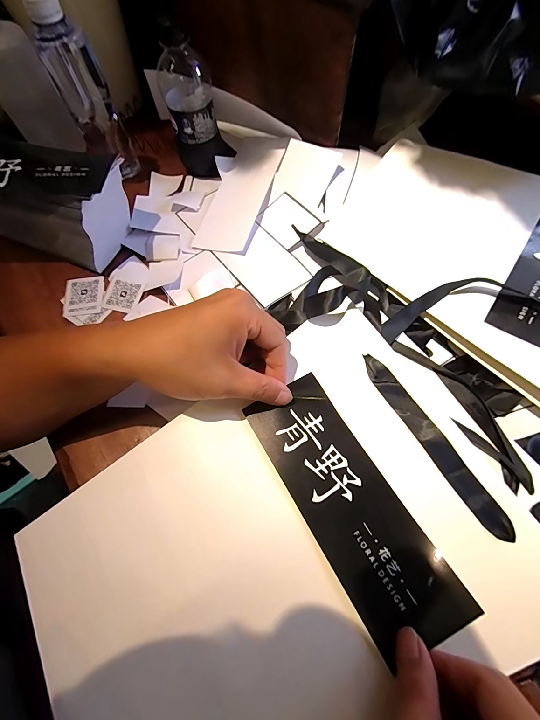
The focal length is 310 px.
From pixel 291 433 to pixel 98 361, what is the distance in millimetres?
157

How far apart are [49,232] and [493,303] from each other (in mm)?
498

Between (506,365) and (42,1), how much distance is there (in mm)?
562

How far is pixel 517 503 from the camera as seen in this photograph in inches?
9.19

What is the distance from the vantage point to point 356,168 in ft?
1.327

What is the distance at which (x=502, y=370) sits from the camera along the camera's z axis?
0.968 feet

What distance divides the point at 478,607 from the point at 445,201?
15.82 inches

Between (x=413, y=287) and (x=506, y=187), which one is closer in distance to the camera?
(x=413, y=287)

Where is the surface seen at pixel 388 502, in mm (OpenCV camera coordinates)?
(89, 108, 234)

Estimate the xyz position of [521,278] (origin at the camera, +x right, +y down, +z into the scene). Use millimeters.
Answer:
(264, -86, 326)

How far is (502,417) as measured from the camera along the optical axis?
1.020 ft

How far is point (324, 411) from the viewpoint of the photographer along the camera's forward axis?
26.7 centimetres

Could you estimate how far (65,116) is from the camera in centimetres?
39.4

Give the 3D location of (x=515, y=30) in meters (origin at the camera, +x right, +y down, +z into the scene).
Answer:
(0.261, -0.351, 0.330)

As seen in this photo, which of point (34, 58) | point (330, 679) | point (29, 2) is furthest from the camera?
point (34, 58)

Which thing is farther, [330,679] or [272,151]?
[272,151]

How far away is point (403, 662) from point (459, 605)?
0.049 metres

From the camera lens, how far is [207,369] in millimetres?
217

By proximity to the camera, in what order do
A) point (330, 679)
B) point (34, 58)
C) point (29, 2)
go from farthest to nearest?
point (34, 58) → point (29, 2) → point (330, 679)

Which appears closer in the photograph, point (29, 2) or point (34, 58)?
point (29, 2)

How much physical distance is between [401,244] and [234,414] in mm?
275

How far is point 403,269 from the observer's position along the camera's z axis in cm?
35.1

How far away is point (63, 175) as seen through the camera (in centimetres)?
32.8
